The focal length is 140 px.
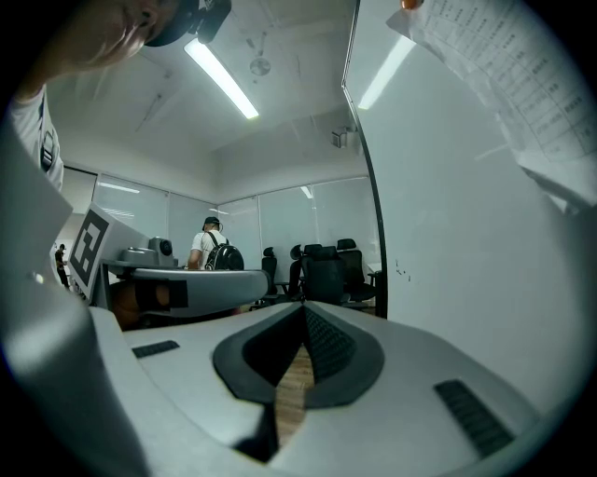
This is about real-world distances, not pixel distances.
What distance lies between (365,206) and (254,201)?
208.9 cm

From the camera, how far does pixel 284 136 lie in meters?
2.510

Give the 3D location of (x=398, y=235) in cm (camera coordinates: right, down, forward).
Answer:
(17.2, -0.1, 22.0)

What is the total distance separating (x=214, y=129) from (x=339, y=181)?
259.0 centimetres

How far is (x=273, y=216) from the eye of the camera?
2.596 meters

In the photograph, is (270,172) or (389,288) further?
(270,172)

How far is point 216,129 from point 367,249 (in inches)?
139.67

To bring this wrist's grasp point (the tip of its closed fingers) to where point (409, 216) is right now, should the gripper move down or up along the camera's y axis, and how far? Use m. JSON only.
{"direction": "up", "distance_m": 0.082}

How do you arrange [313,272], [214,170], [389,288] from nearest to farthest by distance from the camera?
[389,288], [313,272], [214,170]

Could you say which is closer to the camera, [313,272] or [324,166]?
[313,272]

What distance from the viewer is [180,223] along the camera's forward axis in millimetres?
2080

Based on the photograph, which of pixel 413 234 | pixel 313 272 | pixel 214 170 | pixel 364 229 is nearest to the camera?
pixel 413 234

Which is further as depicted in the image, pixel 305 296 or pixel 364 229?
pixel 364 229

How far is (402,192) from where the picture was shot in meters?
0.194

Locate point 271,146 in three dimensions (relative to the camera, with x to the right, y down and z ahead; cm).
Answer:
(-60.6, -182.8, 258.1)

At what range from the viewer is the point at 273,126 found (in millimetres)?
2296

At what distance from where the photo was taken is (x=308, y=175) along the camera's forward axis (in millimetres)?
2467

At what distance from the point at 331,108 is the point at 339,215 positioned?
1.965 m

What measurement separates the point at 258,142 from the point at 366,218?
265.8 centimetres

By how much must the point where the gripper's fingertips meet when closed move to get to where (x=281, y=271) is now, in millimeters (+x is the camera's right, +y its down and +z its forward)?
(-364, 611, 2422)

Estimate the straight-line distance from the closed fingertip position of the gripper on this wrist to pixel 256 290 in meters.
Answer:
0.030

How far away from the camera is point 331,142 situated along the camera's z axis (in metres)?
2.346

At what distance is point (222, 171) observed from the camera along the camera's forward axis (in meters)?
2.839

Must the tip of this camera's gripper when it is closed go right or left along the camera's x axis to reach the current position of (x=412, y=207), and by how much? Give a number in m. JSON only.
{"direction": "right", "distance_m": 0.171}

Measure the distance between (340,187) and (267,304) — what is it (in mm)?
2157

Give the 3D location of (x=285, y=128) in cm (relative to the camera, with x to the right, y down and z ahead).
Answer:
(-31.6, -218.8, 244.7)

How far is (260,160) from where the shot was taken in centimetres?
263.3
